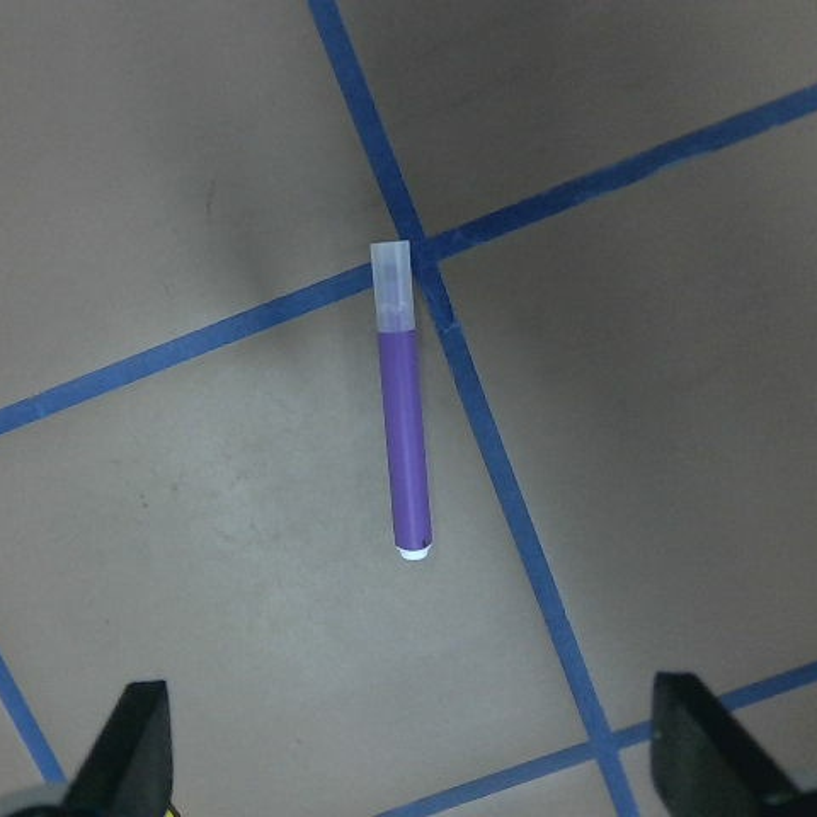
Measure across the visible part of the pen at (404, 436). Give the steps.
True size ~ 13.1 cm
Endpoints: (389, 242), (414, 559)
Size in pixels = sqrt((414 - 389)**2 + (559 - 242)**2) = 318 px
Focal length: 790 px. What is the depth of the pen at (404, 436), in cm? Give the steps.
Depth = focal length * true size / size in pixels = 790 * 13.1 / 318 = 32.5 cm
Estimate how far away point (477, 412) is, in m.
0.332
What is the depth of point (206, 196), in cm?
31.5
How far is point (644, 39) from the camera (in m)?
0.301
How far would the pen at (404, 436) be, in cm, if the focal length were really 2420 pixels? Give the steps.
Depth = focal length * true size / size in pixels = 2420 * 13.1 / 318 = 99.7 cm
